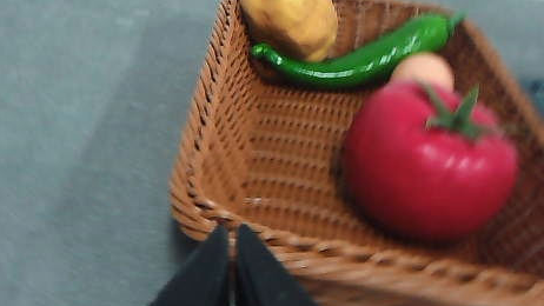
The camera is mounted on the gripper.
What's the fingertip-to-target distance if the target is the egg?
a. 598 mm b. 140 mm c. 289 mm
c. 289 mm
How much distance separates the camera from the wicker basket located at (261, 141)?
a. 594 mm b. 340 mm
b. 340 mm
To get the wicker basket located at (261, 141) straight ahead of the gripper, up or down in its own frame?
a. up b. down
b. down
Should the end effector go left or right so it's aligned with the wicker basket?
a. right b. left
a. right
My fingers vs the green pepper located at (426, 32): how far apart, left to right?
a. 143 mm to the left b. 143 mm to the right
b. 143 mm to the right
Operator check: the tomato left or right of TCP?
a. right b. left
a. right
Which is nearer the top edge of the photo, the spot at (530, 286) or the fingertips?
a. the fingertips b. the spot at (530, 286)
a. the fingertips
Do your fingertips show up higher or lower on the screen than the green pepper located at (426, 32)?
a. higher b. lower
b. lower
